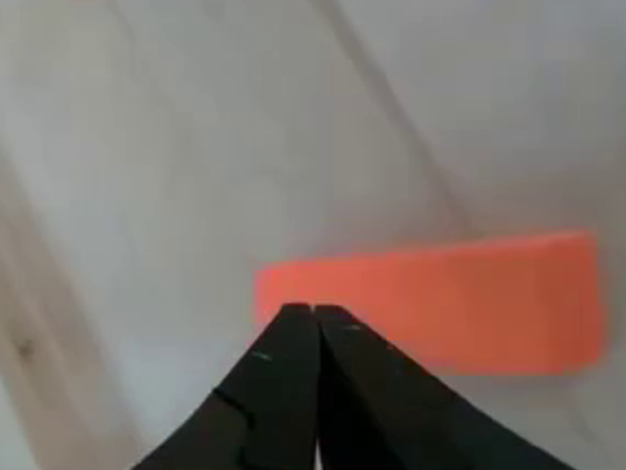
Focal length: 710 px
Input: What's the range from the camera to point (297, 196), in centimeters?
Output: Point (297, 196) has a depth from the camera of 14 cm.
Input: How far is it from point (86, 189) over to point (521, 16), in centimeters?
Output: The straight-line distance between point (86, 189) and point (521, 16) is 10 cm.
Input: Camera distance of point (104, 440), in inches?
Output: The camera is separated from point (104, 440) by 7 in.
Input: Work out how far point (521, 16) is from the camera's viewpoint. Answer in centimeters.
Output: From the lens, point (521, 16) is about 12 cm away.
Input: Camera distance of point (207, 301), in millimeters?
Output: From the lens, point (207, 301) is about 155 mm away.
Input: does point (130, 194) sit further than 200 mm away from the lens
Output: No.
